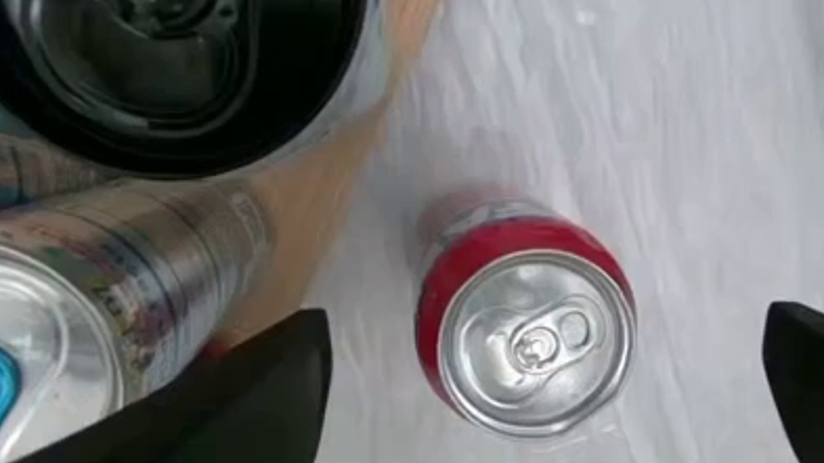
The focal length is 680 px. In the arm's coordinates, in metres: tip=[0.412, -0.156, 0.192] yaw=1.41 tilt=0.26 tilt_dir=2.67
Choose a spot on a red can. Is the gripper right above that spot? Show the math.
Red can: pixel (527, 344)
Going straight down, the gripper lands at: (499, 271)
Offset right in the image ≈ 0.007 m
Offset up in the image ≈ -0.020 m
Image right, in the arm's axes = (cos(yaw), sin(yaw)) = (cos(1.41), sin(1.41)) = (0.160, 0.987)
Image up, in the arm's axes = (-sin(yaw), cos(yaw)) = (-0.987, 0.160)
Move = offset right × image right + offset up × image up = 0.007 × (0.160, 0.987) + (-0.020) × (-0.987, 0.160) = (0.021, 0.004) m
Goal = tip + move = (0.412, -0.156) + (0.021, 0.004) = (0.433, -0.152) m
Length of the move = √(0.021² + 0.004²) = 0.021 m
Lined up (within 0.02 m)? 0.021 ≥ 0.02, so no
